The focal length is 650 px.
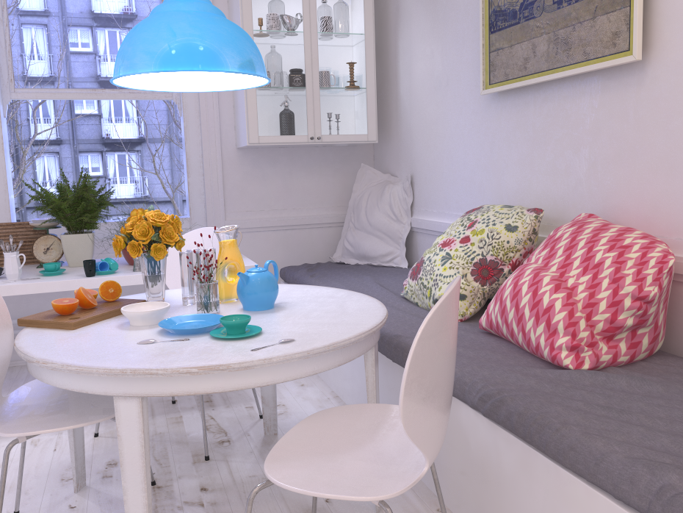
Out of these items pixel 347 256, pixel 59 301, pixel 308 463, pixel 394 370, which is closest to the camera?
pixel 308 463

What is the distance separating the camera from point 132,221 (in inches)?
88.0

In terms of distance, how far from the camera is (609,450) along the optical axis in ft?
4.48

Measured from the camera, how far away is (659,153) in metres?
2.09

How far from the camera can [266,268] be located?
221 cm

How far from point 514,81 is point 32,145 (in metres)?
5.70

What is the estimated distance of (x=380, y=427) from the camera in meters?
1.64

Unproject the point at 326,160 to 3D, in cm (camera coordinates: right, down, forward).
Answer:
(-10, -64, 438)

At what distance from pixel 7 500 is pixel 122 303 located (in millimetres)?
778

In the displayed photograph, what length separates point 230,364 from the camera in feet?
5.16

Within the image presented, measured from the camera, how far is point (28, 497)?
226cm

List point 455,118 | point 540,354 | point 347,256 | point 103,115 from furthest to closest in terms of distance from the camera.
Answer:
point 103,115 → point 347,256 → point 455,118 → point 540,354

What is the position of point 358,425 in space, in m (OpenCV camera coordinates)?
(0.04, 0.43, 1.65)

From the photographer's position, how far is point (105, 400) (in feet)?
6.28

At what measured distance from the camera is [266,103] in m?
3.81

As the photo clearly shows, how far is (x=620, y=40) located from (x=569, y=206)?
66 cm

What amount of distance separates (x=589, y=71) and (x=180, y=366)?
1.73 meters

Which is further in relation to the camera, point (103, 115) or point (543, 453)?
point (103, 115)

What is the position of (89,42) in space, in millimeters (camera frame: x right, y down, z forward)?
(-1532, -1301, 3973)

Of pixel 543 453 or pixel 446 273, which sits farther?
pixel 446 273

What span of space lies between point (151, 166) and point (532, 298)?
5.97m

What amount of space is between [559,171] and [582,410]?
1.27m

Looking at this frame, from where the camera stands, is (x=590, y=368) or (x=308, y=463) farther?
(x=590, y=368)
